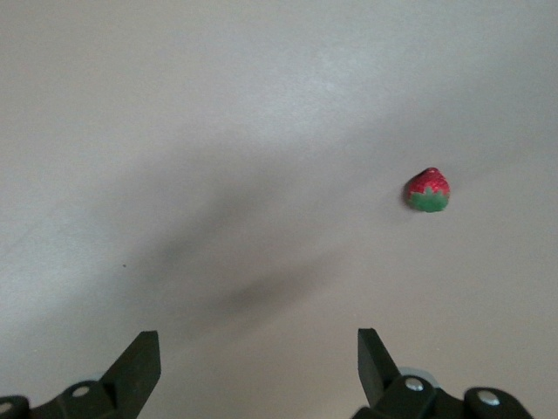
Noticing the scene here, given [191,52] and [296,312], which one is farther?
[296,312]

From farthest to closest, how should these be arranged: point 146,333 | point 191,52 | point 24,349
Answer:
point 24,349 > point 191,52 > point 146,333

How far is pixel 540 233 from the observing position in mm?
301

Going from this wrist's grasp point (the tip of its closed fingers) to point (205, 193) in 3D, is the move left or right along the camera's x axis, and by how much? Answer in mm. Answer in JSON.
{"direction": "left", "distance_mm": 51}

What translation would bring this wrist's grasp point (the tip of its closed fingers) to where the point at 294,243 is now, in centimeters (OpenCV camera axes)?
(2.2, -3.2, 12.7)

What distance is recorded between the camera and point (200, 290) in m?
0.29

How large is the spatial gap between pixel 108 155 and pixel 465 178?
0.29 metres

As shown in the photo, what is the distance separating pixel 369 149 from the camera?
0.28 m

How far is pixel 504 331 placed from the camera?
320 millimetres

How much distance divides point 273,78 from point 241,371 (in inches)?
10.24

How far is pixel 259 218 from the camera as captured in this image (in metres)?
0.28

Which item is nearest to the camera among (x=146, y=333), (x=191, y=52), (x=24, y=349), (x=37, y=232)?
(x=146, y=333)

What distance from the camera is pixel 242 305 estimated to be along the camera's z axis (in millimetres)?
300

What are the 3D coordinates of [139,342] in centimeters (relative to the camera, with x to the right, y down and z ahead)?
(-5.7, 5.3, 13.5)

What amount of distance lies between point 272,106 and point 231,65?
4.3cm

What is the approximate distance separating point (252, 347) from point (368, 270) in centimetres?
12.7

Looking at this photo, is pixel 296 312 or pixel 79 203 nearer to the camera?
pixel 79 203

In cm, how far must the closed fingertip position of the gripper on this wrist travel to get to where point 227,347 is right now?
16.3

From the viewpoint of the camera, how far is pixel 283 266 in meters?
0.29

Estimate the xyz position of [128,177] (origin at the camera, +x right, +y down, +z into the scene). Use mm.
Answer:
(-122, -27, 269)

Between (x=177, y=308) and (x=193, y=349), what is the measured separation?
4.3cm

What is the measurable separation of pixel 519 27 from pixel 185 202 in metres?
0.30

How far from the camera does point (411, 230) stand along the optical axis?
294 millimetres

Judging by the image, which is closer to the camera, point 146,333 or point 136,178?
point 146,333

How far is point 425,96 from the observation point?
271mm

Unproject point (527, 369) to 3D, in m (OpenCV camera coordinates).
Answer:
(0.243, 0.157, 0.330)

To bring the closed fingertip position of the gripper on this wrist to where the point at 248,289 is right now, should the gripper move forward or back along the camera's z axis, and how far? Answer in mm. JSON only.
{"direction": "forward", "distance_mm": 134}
